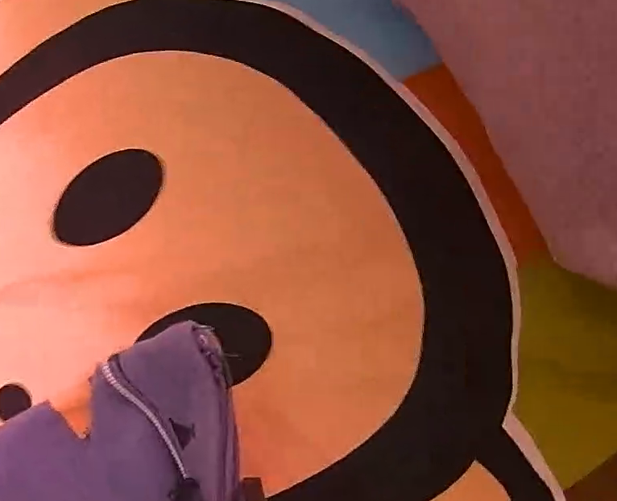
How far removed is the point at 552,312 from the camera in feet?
0.68

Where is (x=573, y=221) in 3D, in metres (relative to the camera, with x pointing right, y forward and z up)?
(0.080, 0.169, 0.011)

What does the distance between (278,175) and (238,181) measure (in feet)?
0.05

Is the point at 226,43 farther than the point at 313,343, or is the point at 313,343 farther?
the point at 226,43

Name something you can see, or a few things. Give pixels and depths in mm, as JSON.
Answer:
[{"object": "monkey-print bedspread", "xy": [251, 177], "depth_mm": 215}]

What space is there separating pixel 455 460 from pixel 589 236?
0.275 feet

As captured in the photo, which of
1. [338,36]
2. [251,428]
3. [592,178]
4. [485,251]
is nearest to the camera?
[592,178]

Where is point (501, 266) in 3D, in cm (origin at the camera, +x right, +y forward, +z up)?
(7.0, 21.0, -0.4)

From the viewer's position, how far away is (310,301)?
20.1 cm

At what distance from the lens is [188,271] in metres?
0.20

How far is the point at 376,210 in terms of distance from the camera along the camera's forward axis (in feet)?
0.70

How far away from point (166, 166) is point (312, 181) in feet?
0.17

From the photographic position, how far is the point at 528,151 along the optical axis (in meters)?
0.18

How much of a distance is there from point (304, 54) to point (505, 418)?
15.6 centimetres

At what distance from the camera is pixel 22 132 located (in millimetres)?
212

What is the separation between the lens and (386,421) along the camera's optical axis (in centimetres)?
18.9

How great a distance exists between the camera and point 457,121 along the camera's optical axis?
22.8 cm

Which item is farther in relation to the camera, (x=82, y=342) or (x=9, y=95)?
(x=9, y=95)
